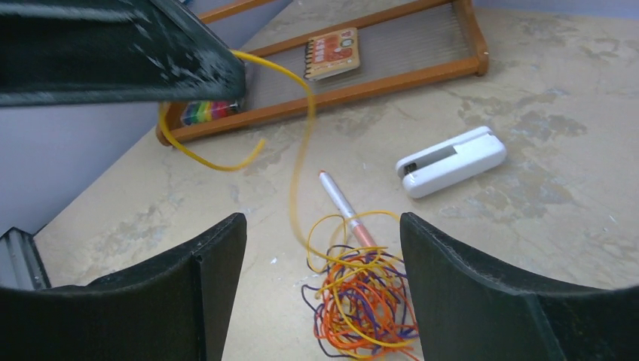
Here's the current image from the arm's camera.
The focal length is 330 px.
1. Which is farther away in this picture, the spot at [353, 97] or the spot at [409, 208]?
the spot at [353, 97]
2. From the viewpoint of this shot, is the spot at [453, 288] under 3.9 cm away?
no
3. Camera-to-spot at [189, 245] range?
~10.4 cm
4. Hey, which is nearer the camera, the spot at [562, 335] or the spot at [578, 120]?
the spot at [562, 335]
5. What is the distance between the camera and the spot at [44, 329]?
~4.7 cm
6. Using depth, how far is the spot at [453, 288] from the spot at [409, 208]?
~26.0 cm
7. Please estimate how far the spot at [44, 329] lies from the spot at [189, 245].
~5.7 cm
